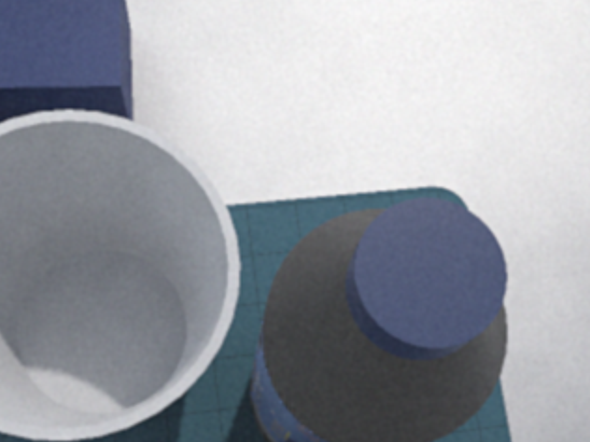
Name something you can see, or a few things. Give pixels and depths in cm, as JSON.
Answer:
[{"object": "cube", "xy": [47, 34], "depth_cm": 30.8}, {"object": "bottle", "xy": [376, 355], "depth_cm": 19.1}, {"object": "cup", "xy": [64, 275], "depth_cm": 32.6}]

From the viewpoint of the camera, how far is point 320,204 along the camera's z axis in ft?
1.14

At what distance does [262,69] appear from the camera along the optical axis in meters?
0.36

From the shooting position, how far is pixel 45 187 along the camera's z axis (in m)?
0.29

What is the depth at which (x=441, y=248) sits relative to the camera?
17.9 centimetres

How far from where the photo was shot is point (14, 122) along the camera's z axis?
26.0cm

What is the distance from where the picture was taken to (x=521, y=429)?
327 millimetres

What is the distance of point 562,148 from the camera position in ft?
1.20
